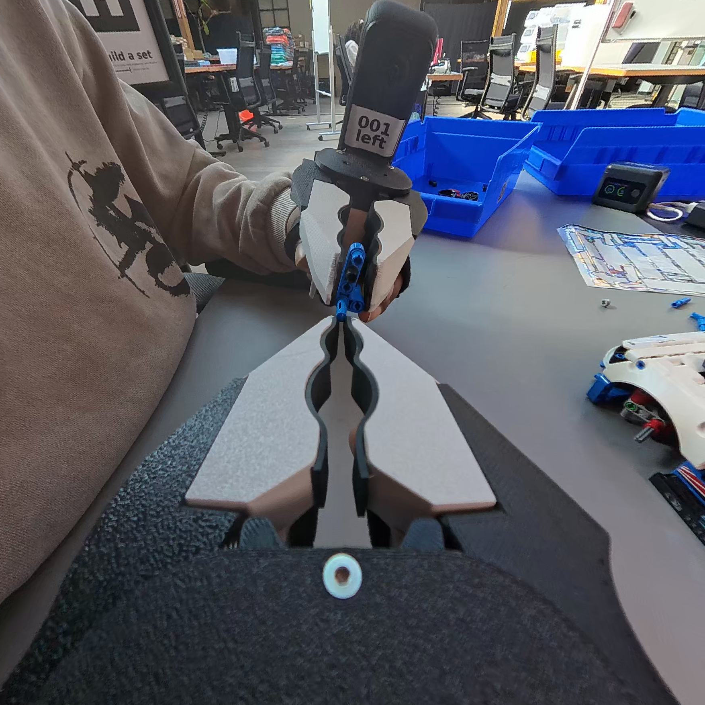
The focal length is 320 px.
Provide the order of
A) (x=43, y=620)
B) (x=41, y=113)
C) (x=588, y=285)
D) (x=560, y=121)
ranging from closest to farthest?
(x=43, y=620), (x=41, y=113), (x=588, y=285), (x=560, y=121)

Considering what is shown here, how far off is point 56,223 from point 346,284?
0.197 m

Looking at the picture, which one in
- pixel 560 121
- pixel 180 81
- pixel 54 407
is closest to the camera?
pixel 54 407

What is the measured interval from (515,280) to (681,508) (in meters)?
0.254

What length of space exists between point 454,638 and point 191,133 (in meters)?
3.924

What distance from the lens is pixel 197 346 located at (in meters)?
0.295

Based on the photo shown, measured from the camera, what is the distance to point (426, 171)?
2.230 feet

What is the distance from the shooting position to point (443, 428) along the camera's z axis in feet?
0.265

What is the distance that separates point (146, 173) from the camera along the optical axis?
295 mm

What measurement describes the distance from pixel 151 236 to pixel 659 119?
938 millimetres

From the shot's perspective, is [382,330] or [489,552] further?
[382,330]

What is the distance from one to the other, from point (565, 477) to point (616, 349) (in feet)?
0.338

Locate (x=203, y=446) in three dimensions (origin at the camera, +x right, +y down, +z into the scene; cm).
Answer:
(-3.5, 2.2, 7.4)

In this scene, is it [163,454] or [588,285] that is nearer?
[163,454]

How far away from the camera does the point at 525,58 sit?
3.759 m

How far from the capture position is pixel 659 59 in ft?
9.226

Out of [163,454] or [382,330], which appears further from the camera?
[382,330]

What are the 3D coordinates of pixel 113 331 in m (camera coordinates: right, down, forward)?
(-0.169, -0.015, 0.224)

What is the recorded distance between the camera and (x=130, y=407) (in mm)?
222

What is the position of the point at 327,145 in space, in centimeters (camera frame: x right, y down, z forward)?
(-31.1, -258.1, 397.7)

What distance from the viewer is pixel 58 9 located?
0.243 m

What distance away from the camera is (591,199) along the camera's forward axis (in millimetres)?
565

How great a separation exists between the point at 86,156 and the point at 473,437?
1.073ft
